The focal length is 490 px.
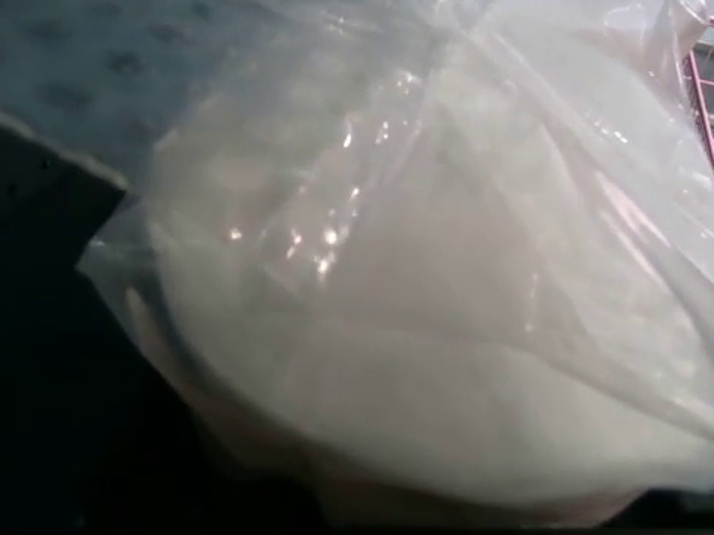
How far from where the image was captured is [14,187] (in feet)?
0.972

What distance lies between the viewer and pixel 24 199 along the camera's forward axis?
0.301 m

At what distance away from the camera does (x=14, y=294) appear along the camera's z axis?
264 millimetres

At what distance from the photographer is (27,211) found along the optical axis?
29.9 centimetres

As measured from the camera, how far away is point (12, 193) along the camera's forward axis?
0.295m

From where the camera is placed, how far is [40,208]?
0.985ft
